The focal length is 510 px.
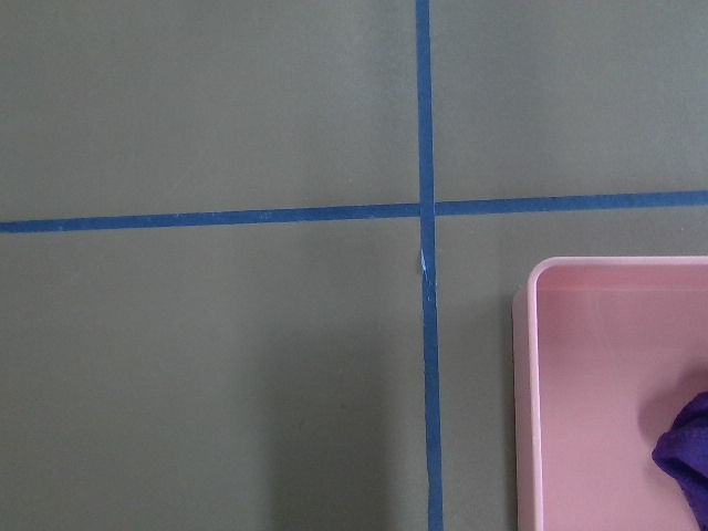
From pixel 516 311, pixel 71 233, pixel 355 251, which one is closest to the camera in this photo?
pixel 516 311

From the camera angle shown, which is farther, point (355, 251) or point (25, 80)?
point (25, 80)

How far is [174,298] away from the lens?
0.392 meters

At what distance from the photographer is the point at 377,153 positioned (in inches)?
15.04

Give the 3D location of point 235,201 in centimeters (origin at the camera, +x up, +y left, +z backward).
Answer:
(4.8, 9.2, -39.3)

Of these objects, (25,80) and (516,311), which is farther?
(25,80)

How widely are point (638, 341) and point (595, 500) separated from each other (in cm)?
10.9

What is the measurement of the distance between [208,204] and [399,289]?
162 millimetres

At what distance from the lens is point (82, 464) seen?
39.0cm

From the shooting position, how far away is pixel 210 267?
39.1 cm

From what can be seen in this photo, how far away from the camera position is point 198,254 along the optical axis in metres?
0.393

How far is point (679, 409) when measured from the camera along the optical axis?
336mm

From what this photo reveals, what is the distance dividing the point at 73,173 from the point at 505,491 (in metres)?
0.407

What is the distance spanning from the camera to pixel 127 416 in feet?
1.275

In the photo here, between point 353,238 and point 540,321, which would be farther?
point 353,238

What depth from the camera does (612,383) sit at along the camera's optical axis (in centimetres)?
34.3

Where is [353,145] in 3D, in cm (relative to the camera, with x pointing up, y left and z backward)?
(8.9, 0.1, -38.5)

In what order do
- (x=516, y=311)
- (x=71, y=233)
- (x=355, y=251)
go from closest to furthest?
(x=516, y=311), (x=355, y=251), (x=71, y=233)

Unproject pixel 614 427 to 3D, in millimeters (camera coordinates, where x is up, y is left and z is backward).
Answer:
(-109, -173, -340)

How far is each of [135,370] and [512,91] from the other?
0.351 metres

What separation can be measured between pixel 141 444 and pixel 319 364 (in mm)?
149

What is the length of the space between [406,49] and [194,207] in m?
0.202

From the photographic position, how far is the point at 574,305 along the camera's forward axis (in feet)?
1.152
